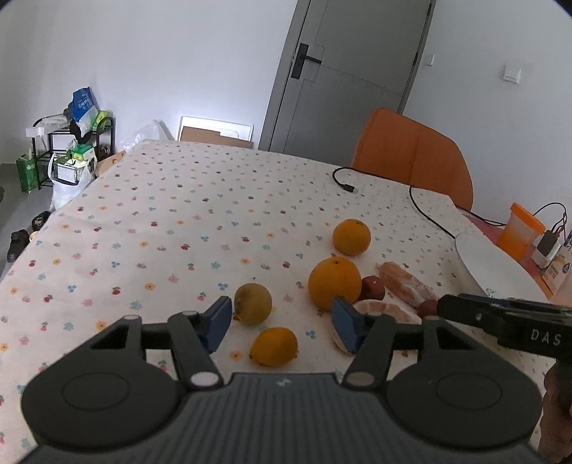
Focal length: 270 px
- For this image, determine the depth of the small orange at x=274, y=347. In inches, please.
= 5.7
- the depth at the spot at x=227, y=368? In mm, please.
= 141
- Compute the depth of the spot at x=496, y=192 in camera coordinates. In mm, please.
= 863
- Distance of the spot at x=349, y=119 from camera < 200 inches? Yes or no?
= Yes
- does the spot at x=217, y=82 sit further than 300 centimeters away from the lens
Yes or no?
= No
